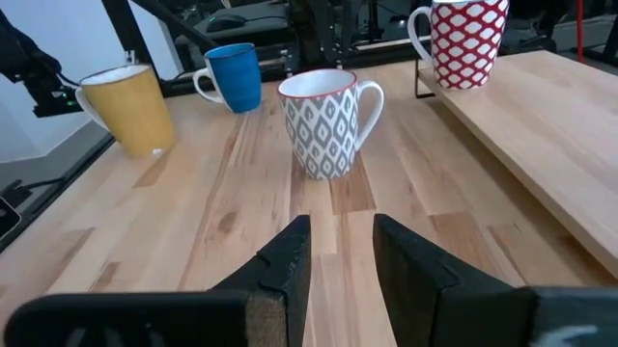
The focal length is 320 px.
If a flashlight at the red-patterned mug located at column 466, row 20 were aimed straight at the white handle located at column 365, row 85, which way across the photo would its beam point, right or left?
left

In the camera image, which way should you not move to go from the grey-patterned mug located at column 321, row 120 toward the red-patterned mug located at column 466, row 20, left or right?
left

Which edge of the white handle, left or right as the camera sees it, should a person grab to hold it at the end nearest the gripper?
left

